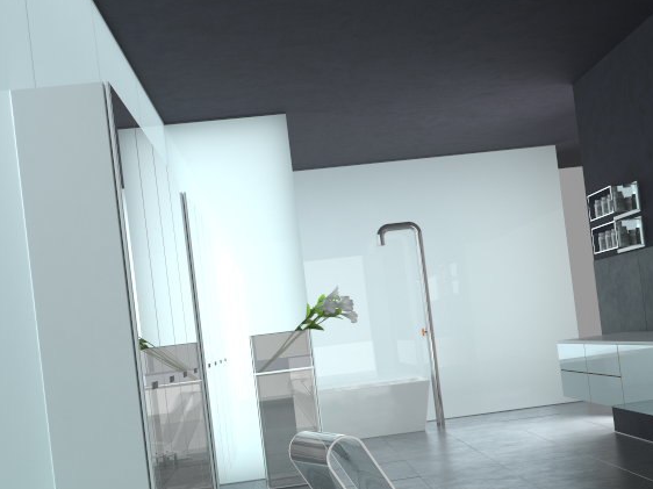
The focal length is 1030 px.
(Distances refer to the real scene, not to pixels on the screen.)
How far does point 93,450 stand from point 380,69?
605 cm

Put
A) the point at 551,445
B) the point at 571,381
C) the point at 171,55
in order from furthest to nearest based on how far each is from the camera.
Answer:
the point at 551,445 > the point at 571,381 > the point at 171,55

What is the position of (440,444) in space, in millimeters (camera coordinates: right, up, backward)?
(1314, -2301, -11696)

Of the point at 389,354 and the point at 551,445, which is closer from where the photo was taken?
the point at 551,445

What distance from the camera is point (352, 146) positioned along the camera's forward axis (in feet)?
44.2

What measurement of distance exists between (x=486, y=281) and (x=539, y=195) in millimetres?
1493

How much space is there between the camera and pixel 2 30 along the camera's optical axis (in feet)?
14.4

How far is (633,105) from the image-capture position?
30.6ft

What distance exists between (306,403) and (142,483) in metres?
5.74

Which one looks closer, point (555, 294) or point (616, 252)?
point (616, 252)

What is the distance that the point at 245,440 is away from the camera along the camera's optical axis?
10666mm

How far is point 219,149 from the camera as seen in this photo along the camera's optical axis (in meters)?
10.9

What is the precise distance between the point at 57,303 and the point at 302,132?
318 inches

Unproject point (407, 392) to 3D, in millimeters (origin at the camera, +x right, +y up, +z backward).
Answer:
(1059, -1938, -13413)

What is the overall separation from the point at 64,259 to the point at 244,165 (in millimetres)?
6661

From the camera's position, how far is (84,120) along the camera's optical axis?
4380 mm

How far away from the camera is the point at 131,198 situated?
15.3ft

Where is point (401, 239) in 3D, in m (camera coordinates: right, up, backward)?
(1.08, 0.07, -14.78)

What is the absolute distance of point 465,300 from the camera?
14741 mm

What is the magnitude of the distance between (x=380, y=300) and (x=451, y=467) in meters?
5.13

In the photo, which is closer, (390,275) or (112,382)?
(112,382)

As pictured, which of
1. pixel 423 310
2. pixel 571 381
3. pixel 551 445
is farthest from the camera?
pixel 423 310

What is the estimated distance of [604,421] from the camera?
39.0 ft
